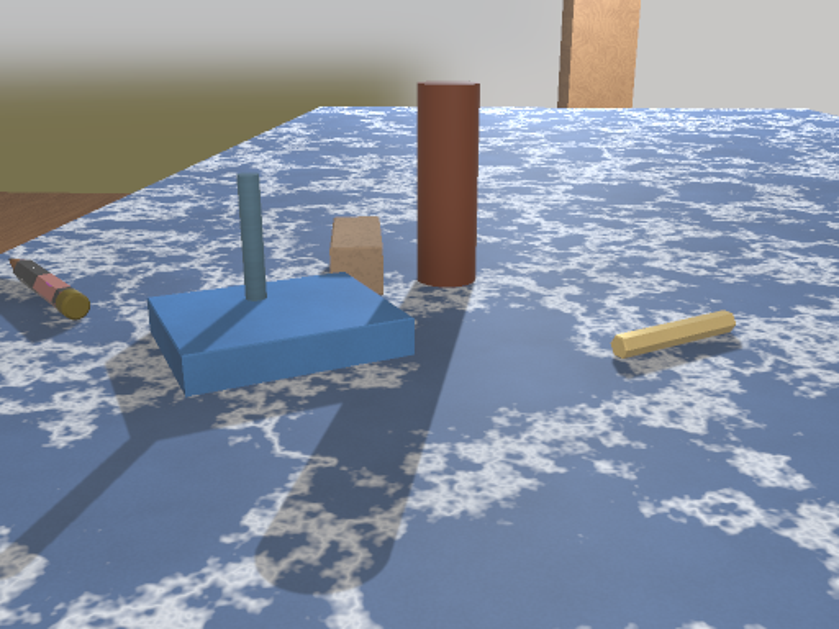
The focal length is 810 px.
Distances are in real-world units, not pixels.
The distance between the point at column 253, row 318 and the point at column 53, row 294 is 0.09 meters.
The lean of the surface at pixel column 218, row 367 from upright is 0 degrees.
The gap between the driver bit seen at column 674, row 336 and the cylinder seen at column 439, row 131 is 0.09 meters.
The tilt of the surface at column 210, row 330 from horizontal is 0 degrees.
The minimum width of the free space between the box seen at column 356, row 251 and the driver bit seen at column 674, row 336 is 0.10 meters.
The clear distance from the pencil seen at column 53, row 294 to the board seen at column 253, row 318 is 0.03 meters.
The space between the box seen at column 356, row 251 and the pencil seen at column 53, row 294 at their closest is 0.09 meters.
